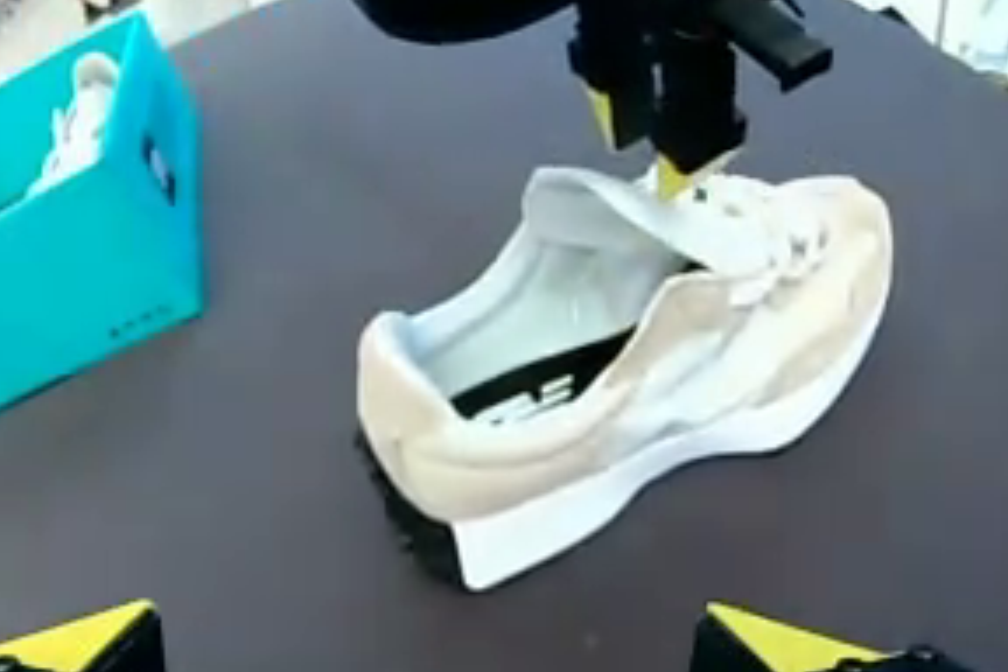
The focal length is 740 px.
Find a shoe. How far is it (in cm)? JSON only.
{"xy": [638, 337], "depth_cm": 25.9}
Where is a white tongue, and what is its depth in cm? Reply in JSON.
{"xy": [593, 211], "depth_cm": 30.2}
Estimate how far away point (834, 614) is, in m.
0.258
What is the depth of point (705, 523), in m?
0.306
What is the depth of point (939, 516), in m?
0.268
